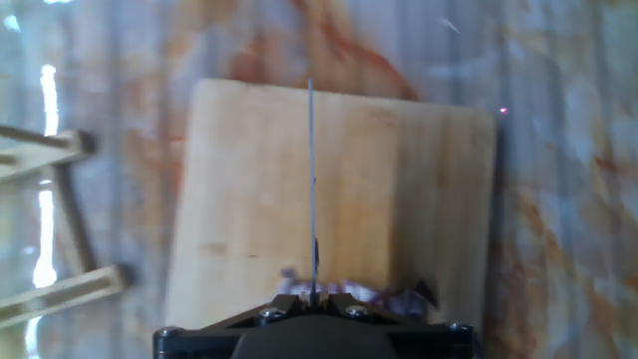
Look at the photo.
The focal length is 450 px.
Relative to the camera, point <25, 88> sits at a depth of 14.6 inches.
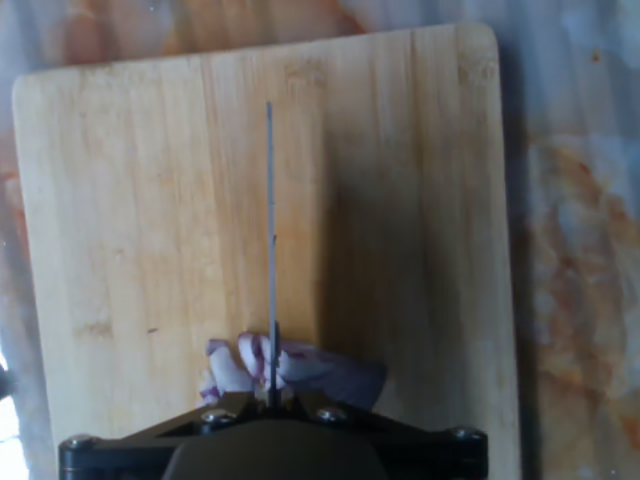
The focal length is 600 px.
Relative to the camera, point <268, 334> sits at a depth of 11.6 inches.
